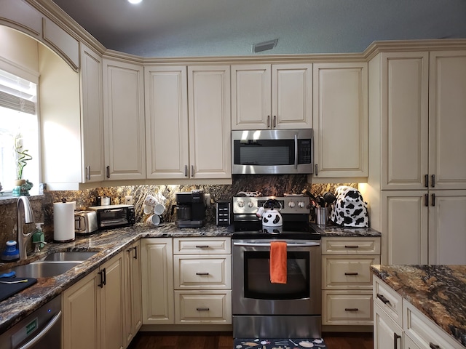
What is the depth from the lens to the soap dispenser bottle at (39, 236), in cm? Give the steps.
Edge pixels: (36, 223), (39, 251)
Actual size across the line of sight ~ 18.9 cm
Size in the image = sqrt((39 - 36)**2 + (251 - 223)**2) = 28 px
Focal length ~ 290 px
Depth = focal length * actual size / size in the image = 290 * 18.9 / 28 = 195.8 cm
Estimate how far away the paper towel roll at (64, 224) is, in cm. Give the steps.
Edge pixels: (63, 202), (64, 241)
Actual size across the line of sight ~ 29.4 cm
Size in the image = sqrt((64 - 63)**2 + (241 - 202)**2) = 39 px
Depth = focal length * actual size / size in the image = 290 * 29.4 / 39 = 218.6 cm
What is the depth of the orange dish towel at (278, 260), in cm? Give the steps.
Edge pixels: (278, 241), (278, 283)
Actual size across the line of sight ~ 34.5 cm
Size in the image = 283 - 241 = 42 px
Depth = focal length * actual size / size in the image = 290 * 34.5 / 42 = 238.2 cm
